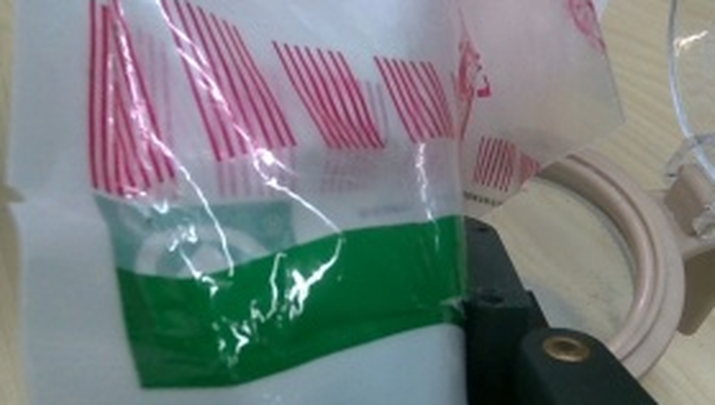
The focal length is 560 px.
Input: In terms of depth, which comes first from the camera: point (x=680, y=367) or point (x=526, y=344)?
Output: point (x=526, y=344)
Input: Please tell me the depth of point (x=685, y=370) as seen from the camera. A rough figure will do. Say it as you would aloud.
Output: eight inches
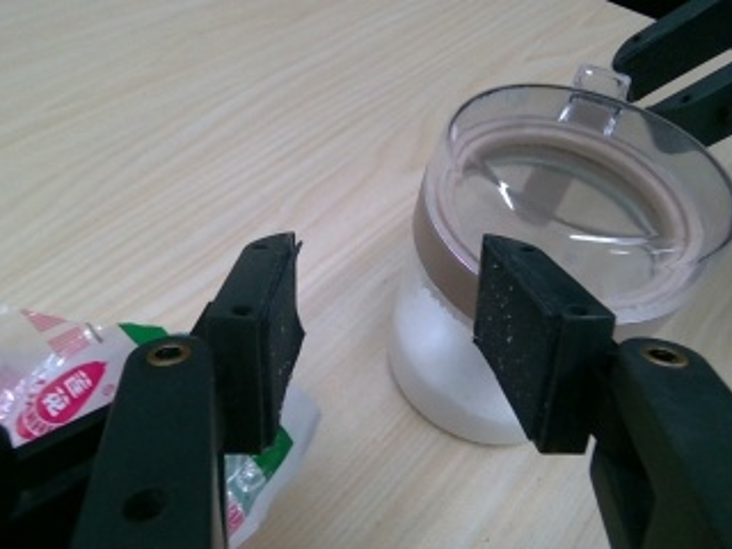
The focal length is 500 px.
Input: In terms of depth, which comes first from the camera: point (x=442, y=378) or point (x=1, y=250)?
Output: point (x=442, y=378)
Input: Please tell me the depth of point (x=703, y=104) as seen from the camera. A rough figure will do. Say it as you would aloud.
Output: six inches
